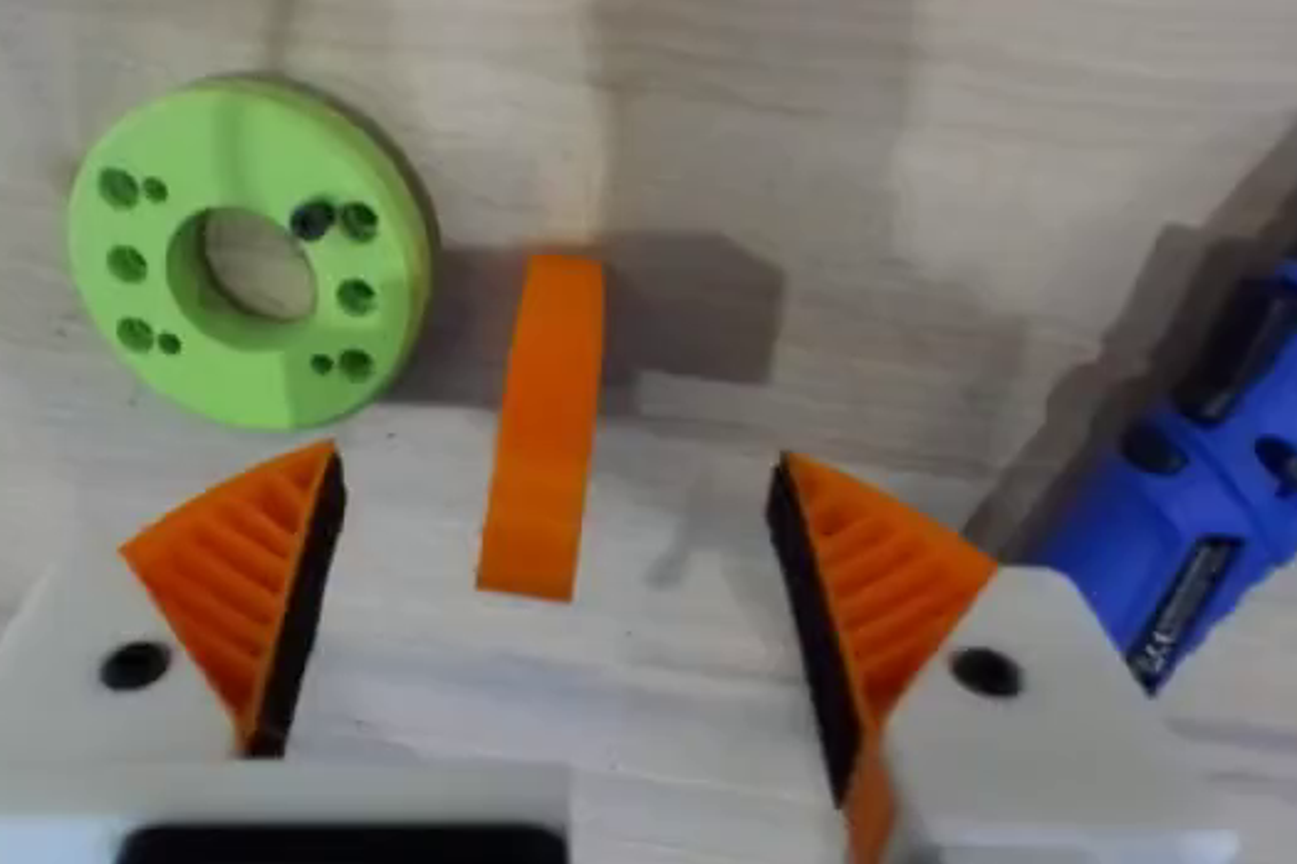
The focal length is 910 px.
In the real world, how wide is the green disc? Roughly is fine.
0.09 metres.
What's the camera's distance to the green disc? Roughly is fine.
0.21 metres.
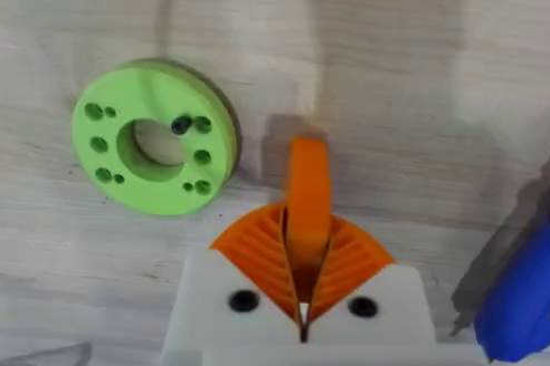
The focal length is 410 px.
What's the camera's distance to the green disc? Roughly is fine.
0.21 metres.
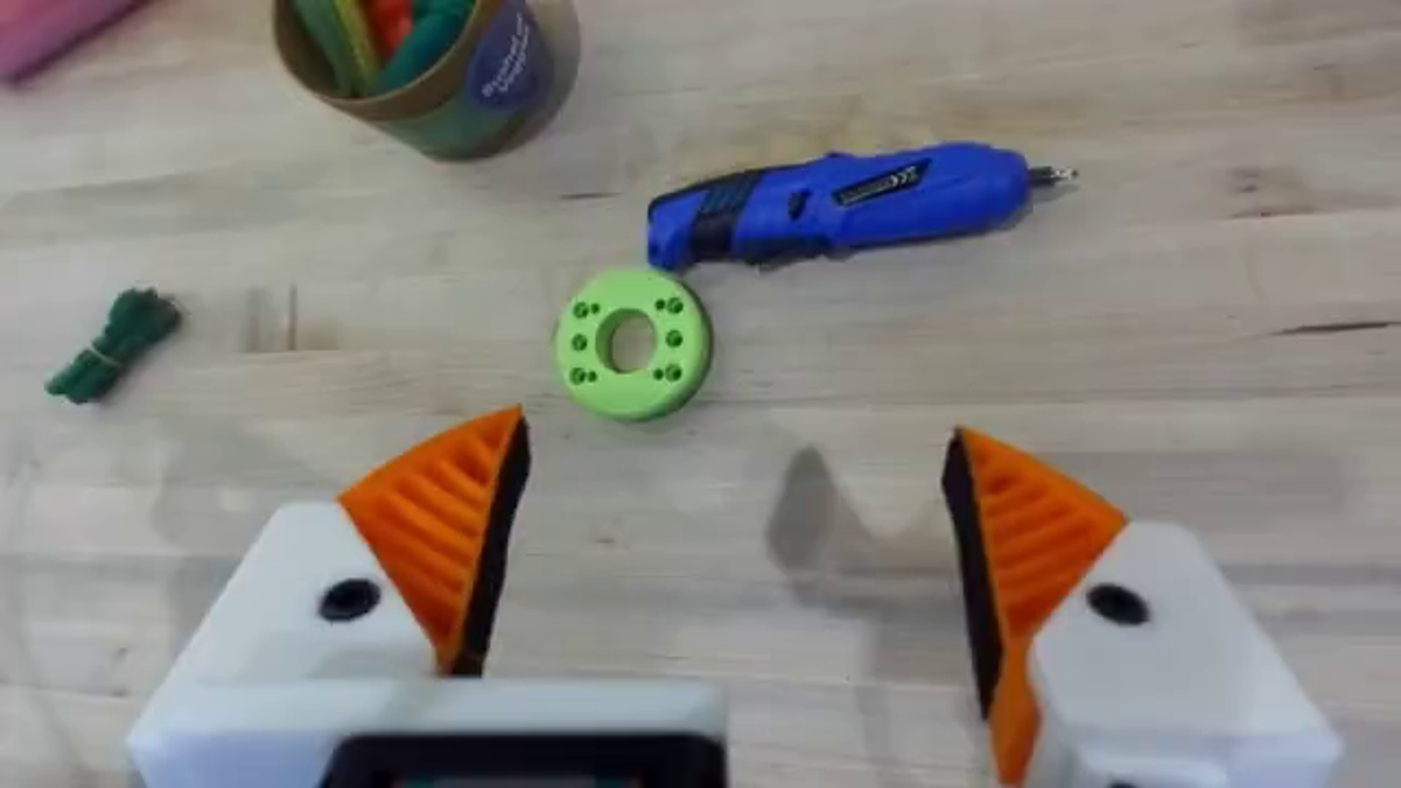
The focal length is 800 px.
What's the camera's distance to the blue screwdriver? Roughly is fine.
0.41 metres.
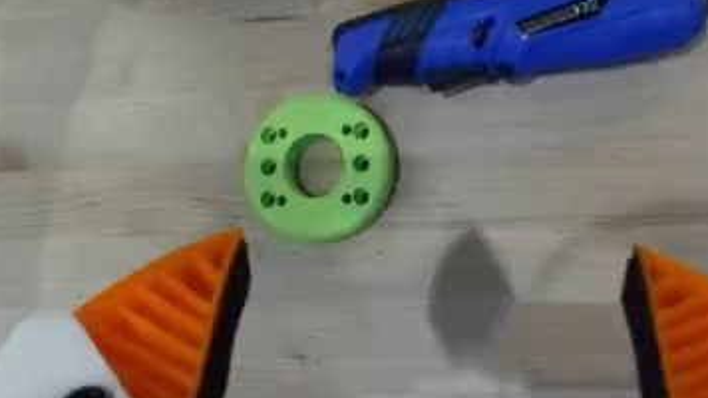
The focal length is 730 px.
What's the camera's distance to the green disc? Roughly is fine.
0.42 metres.
